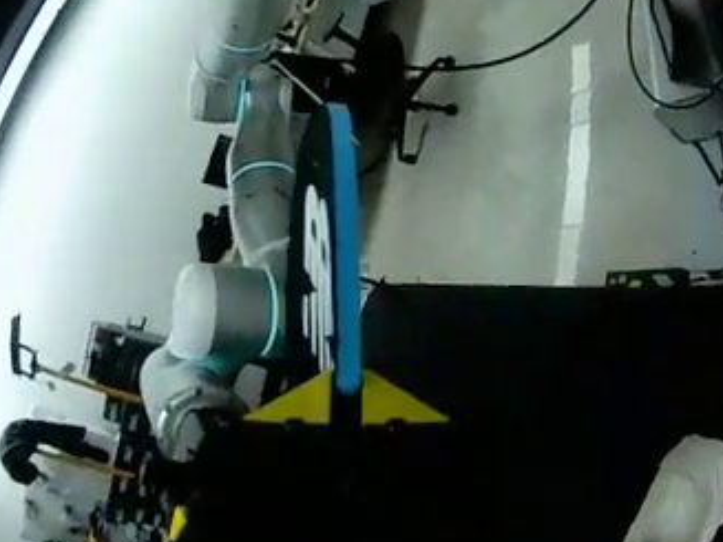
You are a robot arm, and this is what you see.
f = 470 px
Prompt: I need the actual distance from the point at 383,40 to the point at 98,474, not the on-screen one. Answer in m.
Response: 3.18

Prompt: Kindly provide the distance between the point at 496,51 and the point at 591,268. Answer in m.
Response: 1.32

Prompt: Could you estimate how far the point at 591,268 is from the camera (m)?
Response: 1.37

